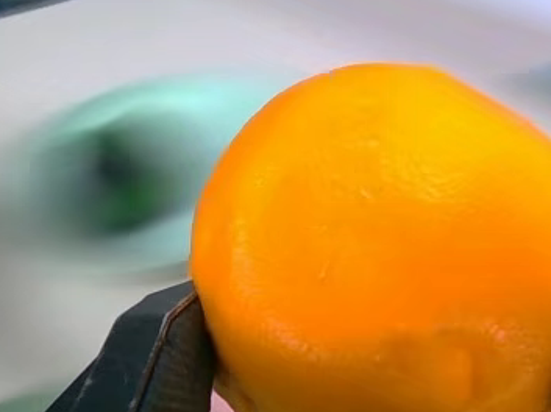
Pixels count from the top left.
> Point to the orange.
x=394, y=270
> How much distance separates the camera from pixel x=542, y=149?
8.4 centimetres
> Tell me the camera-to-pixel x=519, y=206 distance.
7.7 centimetres
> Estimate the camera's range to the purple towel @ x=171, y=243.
I don't see the purple towel anywhere in the frame.
